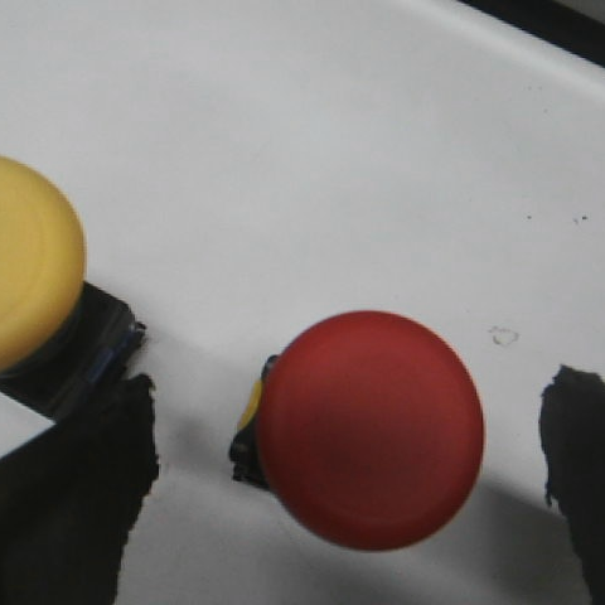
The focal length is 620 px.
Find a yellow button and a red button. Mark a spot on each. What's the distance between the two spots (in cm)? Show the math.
Yellow button: pixel (15, 238), depth ~ 10.0 cm
Red button: pixel (371, 422), depth ~ 10.0 cm
Difference in the image plane ~ 6.4 cm
Depth difference = 10.0 - 10.0 = 0.0 cm
Straight-line distance = sqrt(difference in the image plane**2 + depth difference**2) = sqrt(6.4**2 + 0.0**2) = 6.4 cm
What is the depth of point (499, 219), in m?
0.206
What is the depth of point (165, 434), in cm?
16.6
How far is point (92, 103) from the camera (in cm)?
19.3
